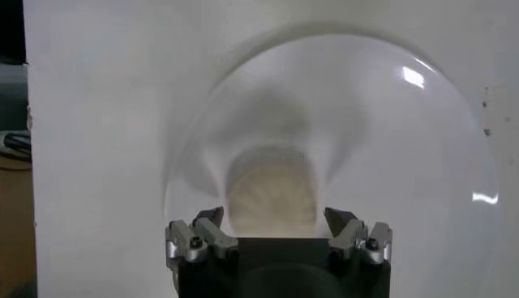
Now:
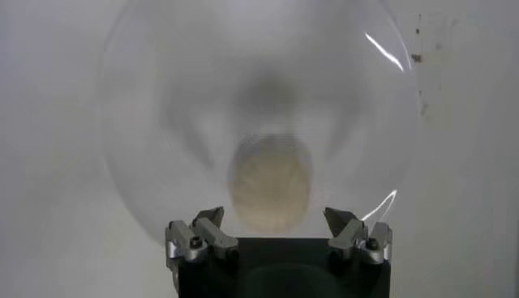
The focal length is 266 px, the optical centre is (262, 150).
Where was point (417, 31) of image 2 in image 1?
[484, 104]
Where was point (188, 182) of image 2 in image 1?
hidden
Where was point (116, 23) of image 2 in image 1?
[181, 114]
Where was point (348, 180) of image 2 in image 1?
[420, 264]
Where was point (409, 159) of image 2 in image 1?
[485, 240]
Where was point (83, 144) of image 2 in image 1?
[146, 240]
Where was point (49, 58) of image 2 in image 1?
[113, 153]
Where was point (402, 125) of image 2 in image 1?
[476, 204]
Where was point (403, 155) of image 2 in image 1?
[478, 236]
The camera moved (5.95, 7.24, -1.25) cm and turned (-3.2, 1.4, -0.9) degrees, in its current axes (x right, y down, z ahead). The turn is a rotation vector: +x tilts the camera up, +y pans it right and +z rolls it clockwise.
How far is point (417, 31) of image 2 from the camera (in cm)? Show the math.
In image 1: (484, 104)
Lens distortion: small
Corrected for the turn = (484, 104) rotated by (3.2, -1.4, 0.9) degrees = (476, 93)
Shift in y = 93 − 31 = 62 px
Pixels from centre = 93 − 150 = -57 px
Depth = (focal length × move down − pixels from centre × move ahead) / shift = (266 × 7.24 − (-57) × (-1.25)) / 62 = (1925.84 − 71.25) / 62 = 1854.59 / 62 = 29.9 cm
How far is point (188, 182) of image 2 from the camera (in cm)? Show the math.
In image 1: hidden, so can't triangulate
Estimated depth ≈ 27.0 cm
